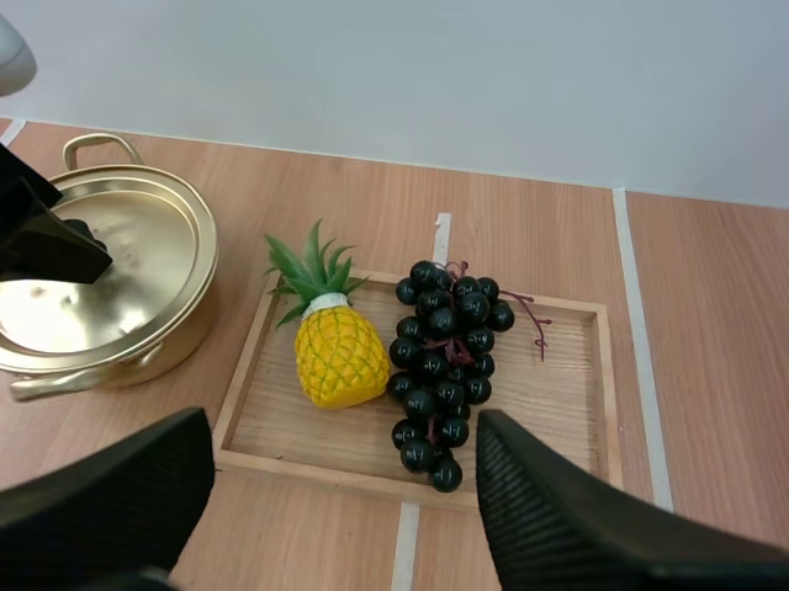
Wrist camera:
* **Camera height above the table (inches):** 13.1
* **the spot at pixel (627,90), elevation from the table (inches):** 4.0
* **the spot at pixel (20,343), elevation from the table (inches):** 2.7
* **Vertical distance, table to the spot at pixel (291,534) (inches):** 0.0
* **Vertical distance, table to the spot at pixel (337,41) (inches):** 4.7
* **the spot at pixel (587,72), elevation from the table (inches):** 4.5
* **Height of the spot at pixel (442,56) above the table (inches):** 4.5
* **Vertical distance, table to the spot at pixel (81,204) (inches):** 2.7
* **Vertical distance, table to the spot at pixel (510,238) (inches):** 0.0
